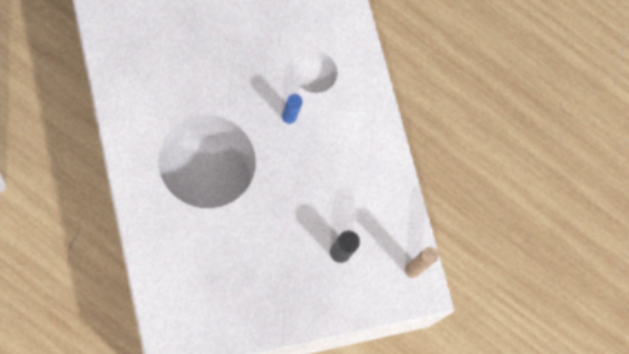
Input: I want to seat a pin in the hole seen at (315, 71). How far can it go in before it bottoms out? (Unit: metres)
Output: 0.007
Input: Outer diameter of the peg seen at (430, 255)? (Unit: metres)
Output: 0.006
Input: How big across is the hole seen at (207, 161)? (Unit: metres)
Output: 0.035
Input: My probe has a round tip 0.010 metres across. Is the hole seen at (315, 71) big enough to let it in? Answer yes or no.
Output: Yes.
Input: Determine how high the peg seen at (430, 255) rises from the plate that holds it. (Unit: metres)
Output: 0.026
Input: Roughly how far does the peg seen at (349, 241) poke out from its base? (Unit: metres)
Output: 0.018
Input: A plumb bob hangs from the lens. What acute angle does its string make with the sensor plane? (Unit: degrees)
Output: 71
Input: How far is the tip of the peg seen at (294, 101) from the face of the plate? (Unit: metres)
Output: 0.016
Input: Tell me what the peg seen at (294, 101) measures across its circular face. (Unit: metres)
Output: 0.006
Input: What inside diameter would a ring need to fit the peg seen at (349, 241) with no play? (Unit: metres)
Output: 0.008
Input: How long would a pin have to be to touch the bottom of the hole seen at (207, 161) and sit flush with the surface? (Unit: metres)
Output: 0.026
